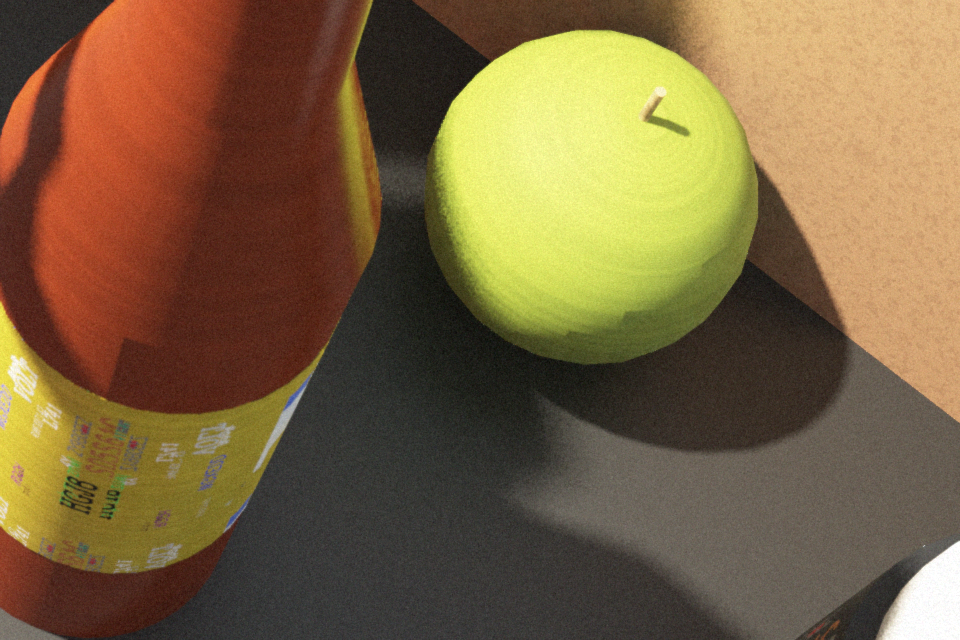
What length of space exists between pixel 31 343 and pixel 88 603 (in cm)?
9.8

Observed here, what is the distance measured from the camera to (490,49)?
516mm

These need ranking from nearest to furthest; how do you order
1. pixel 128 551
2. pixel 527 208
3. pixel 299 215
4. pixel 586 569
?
pixel 299 215, pixel 128 551, pixel 527 208, pixel 586 569

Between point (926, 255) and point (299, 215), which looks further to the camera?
point (926, 255)

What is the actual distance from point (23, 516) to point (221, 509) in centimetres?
3.6

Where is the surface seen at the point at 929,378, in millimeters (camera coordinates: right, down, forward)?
(111, 14, 506)

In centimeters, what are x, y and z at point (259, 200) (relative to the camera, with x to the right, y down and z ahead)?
(-3.1, -1.7, 28.8)

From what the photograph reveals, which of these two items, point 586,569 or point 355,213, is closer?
point 355,213

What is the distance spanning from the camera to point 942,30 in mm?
427

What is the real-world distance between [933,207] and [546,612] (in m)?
0.126

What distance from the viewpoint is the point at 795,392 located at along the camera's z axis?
501 millimetres

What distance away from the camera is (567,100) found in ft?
1.430

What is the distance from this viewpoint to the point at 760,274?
51.4cm

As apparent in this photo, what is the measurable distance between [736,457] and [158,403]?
20.0 centimetres

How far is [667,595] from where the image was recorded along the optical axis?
466mm

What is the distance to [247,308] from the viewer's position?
0.303 meters

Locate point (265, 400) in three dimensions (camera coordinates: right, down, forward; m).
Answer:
(-0.035, 0.013, 0.334)

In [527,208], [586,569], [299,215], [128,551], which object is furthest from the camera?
[586,569]

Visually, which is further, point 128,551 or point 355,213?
point 128,551

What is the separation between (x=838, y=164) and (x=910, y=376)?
6.7 centimetres

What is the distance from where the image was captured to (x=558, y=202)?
16.94 inches

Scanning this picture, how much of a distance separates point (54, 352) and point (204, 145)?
0.056m

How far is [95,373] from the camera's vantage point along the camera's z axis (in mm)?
318
